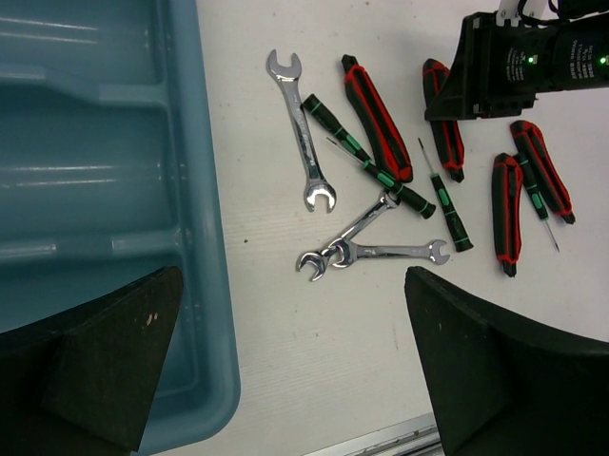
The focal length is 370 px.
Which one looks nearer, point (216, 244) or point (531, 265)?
point (216, 244)

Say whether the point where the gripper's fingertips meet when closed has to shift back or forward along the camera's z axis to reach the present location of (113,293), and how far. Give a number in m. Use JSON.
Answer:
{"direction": "back", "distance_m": 0.037}

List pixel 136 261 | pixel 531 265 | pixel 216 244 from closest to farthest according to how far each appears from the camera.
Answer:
pixel 216 244 < pixel 136 261 < pixel 531 265

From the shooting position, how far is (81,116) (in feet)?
0.943

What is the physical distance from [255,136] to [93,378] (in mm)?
318

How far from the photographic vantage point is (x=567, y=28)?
0.296 m

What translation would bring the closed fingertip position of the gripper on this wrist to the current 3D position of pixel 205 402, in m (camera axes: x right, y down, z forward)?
(-0.061, 0.095, 0.092)

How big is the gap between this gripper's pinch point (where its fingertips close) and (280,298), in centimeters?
21.6

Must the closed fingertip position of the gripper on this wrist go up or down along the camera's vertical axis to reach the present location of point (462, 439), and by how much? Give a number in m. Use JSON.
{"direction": "down", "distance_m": 0.038}

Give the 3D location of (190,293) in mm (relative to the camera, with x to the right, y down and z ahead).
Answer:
(-87, 45, 277)

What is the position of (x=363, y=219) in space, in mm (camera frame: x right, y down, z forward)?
(60, -14, 402)

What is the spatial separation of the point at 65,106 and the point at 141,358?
0.810 ft

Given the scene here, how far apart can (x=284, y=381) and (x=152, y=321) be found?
254 millimetres

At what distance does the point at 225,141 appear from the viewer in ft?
1.199

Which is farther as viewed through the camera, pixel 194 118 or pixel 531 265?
pixel 531 265

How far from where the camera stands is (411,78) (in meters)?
0.460

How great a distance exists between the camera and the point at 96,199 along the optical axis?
306mm

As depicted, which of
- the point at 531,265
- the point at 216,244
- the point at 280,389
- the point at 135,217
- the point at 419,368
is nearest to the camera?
the point at 216,244

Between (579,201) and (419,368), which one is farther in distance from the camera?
(579,201)

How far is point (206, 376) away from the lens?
25.4cm

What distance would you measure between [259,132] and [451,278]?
27.3 cm

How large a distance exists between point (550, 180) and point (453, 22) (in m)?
0.253

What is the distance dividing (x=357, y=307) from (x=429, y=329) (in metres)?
0.268

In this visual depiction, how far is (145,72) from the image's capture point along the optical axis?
33.8 centimetres

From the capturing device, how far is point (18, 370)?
6.6 cm

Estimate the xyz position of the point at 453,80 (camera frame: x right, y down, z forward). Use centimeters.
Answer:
(15.8, -16.5, 39.9)

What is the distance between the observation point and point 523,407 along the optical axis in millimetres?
69
